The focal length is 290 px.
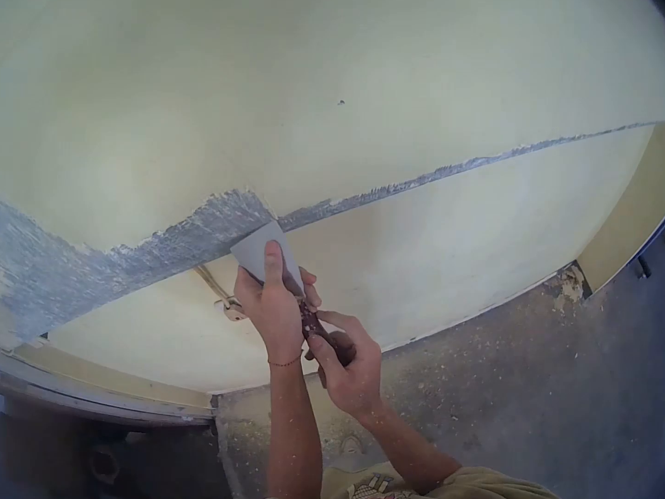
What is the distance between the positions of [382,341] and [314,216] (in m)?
0.993

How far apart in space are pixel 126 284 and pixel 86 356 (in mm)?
657

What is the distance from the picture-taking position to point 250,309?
284mm

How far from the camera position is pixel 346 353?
32.0 centimetres

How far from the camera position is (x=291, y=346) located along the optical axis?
10.86 inches

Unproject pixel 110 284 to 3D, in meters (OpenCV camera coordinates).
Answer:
(-0.307, 0.046, 0.305)

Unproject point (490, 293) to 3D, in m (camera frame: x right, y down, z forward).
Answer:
(0.718, 0.189, 1.131)

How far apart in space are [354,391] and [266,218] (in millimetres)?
210

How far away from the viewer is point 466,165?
12.19 inches

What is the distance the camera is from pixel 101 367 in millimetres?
689

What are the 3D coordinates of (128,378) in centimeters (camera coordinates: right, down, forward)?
(-78.4, 50.3, 81.1)

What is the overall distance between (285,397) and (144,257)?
0.235 m

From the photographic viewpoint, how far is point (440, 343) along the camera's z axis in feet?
4.490

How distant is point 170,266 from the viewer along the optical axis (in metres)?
0.317

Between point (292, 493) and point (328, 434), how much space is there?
1169 mm

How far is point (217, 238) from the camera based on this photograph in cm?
30.1

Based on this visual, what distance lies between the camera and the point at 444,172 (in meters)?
0.311
